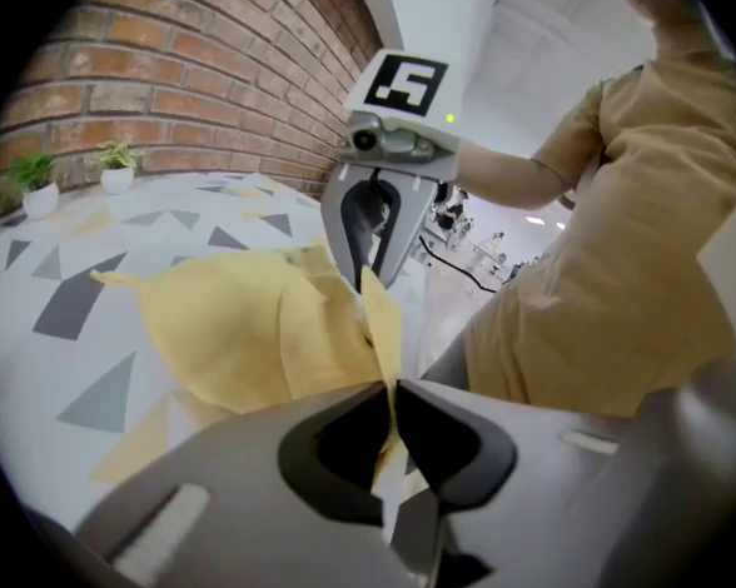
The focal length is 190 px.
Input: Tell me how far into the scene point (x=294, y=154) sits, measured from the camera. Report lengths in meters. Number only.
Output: 0.585
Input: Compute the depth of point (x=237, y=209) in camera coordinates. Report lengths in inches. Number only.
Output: 11.3
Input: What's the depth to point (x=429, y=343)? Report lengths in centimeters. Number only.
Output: 164.1
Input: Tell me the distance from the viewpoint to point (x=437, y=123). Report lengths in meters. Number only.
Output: 0.096
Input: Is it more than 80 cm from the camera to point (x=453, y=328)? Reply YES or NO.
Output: YES.
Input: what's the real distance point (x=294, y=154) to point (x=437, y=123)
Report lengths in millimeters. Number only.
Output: 711
